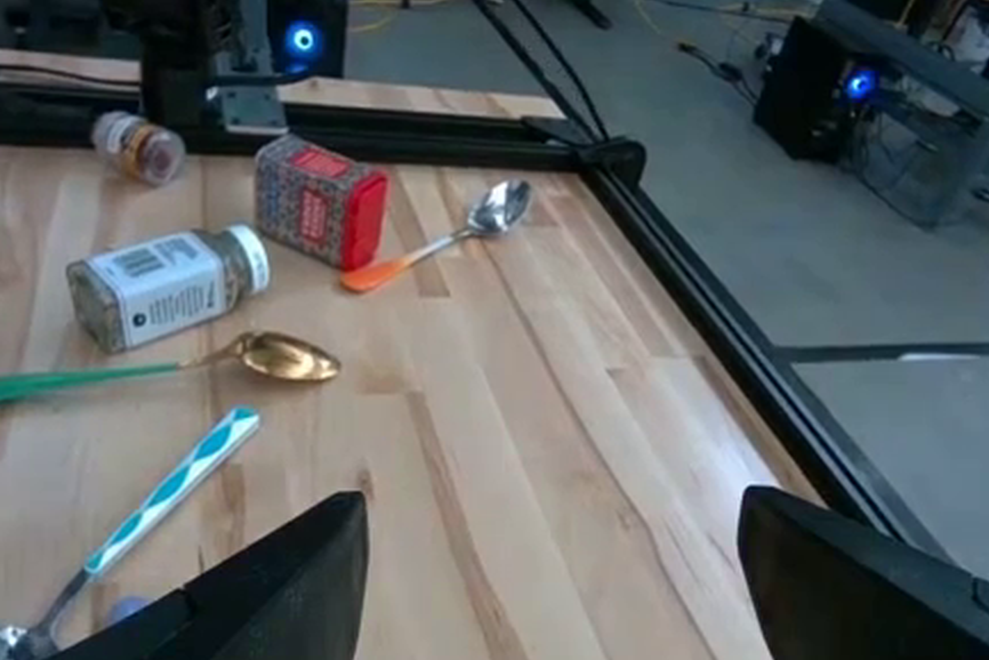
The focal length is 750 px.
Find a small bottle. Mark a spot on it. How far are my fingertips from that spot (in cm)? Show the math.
Where the fingertips would meet: pixel (574, 531), depth ≈ 10.9 cm
Small bottle: pixel (135, 145), depth ≈ 54.5 cm
Forward = object depth − fingertip depth = 54.5 − 10.9 = 43.6 cm
Right of the fingertips ≈ -28.1 cm
Down from the fingertips ≈ -21.0 cm
Straight-line distance = √(forward² + right² + down²) = √(43.6² + (-28.1)² + (-21.0)²) = 56.0 cm
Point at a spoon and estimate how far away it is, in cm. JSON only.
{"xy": [496, 213], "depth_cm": 59.9}
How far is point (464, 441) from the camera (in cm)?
43.6
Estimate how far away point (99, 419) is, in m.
0.393
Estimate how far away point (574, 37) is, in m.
4.045
